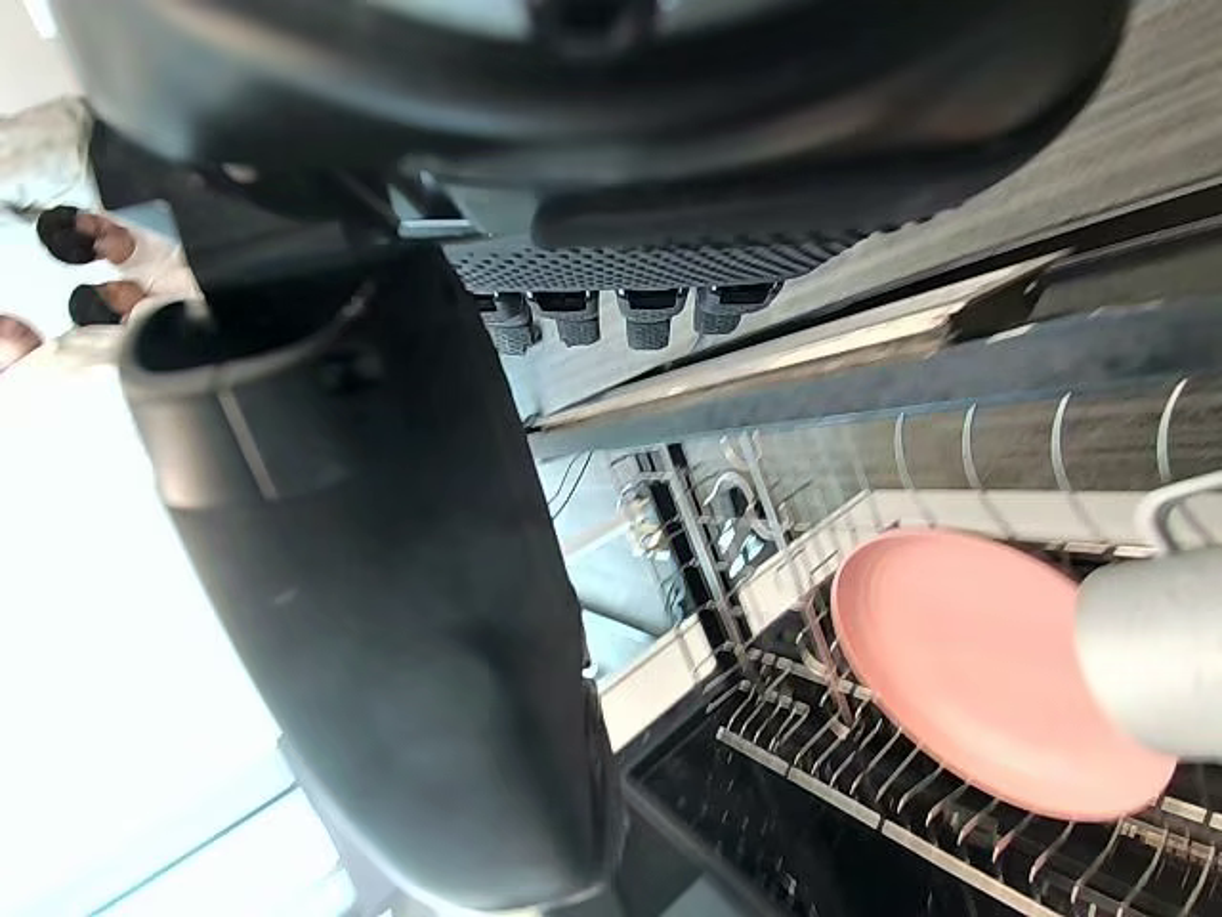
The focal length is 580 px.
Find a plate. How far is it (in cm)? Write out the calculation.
Position in the image: (951, 621)
Edge pixels: (909, 530), (1074, 820)
Size in pixels = sqrt((1074 - 909)^2 + (820 - 530)^2) = 334 px
Physical size ≈ 19.7 cm
Depth = focal length * physical size / size in pixels = 580 * 19.7 / 334 = 34.2 cm
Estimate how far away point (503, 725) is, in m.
0.065
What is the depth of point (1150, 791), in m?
0.317
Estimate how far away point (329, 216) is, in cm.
5.2
